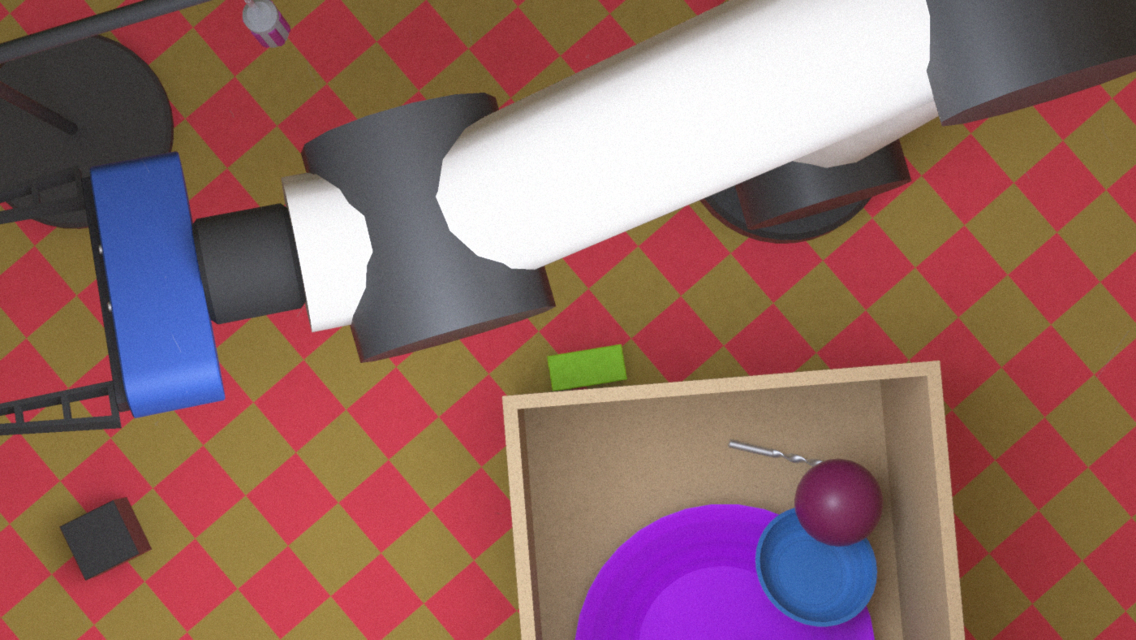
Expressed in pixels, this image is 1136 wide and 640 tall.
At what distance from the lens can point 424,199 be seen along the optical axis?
928 millimetres

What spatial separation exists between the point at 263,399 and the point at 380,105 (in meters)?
0.217

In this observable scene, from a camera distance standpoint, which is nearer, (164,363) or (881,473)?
(164,363)

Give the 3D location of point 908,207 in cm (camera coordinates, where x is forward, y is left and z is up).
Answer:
(127.6, -23.4, 7.7)

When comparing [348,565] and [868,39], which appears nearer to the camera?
[868,39]

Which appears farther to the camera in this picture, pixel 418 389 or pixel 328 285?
pixel 418 389

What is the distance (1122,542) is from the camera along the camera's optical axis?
4.153ft

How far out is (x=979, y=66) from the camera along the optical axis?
0.788m

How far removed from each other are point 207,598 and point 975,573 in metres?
0.523

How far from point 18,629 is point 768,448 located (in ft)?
1.718

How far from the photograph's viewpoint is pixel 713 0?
50.49 inches

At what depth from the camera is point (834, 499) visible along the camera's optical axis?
1176 millimetres

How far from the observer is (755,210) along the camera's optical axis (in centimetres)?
113.6

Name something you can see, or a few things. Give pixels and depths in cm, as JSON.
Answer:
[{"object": "block", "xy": [587, 367], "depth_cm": 125.6}]

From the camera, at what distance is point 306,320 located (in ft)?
4.175

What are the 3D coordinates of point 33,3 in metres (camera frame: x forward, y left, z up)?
(1.283, 0.369, 0.218)

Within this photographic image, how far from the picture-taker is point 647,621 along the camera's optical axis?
1.256 meters

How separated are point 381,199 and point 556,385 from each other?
13.88 inches
